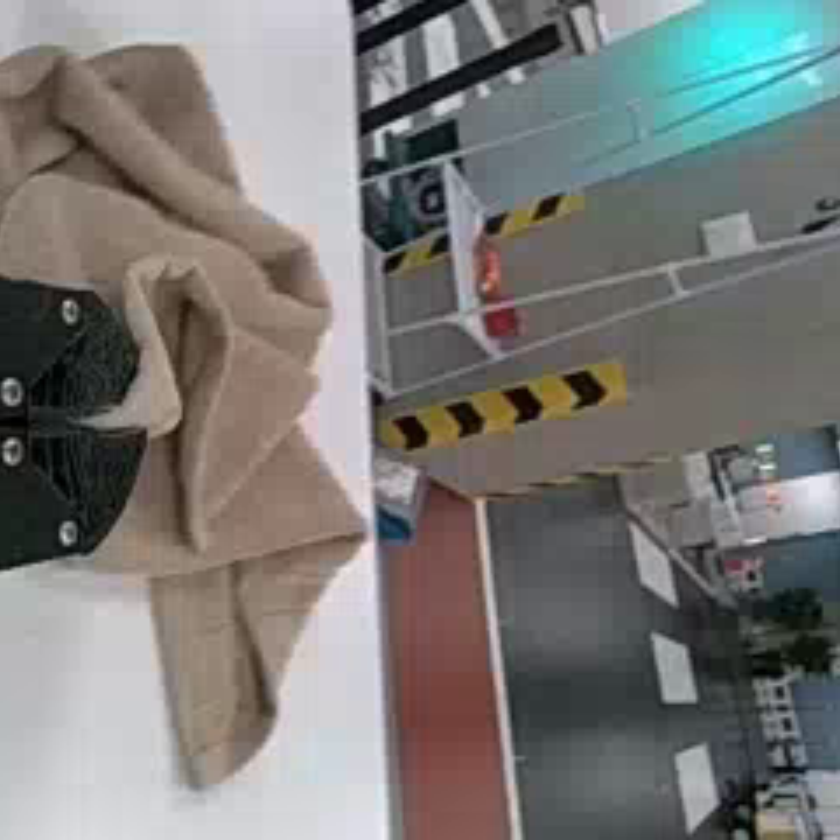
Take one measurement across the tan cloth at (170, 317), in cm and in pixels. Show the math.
True size ≈ 32.3 cm
Edges: (71, 56), (293, 642)
Size in the image = √((293 - 71)² + (642 - 56)²) = 627 px
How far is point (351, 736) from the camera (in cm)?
50.2
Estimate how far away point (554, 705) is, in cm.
357.6
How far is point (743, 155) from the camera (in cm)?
219.9
